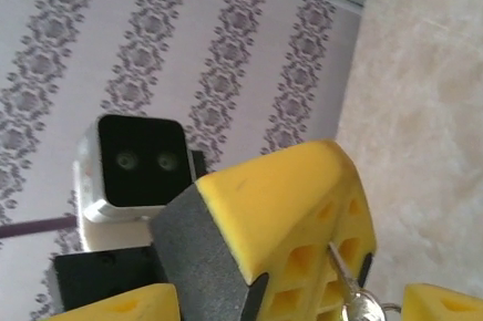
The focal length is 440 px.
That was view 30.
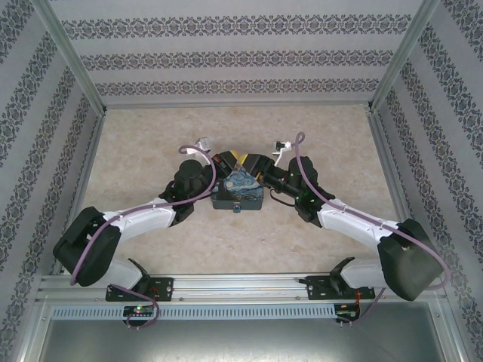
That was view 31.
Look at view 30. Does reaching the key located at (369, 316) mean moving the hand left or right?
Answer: right
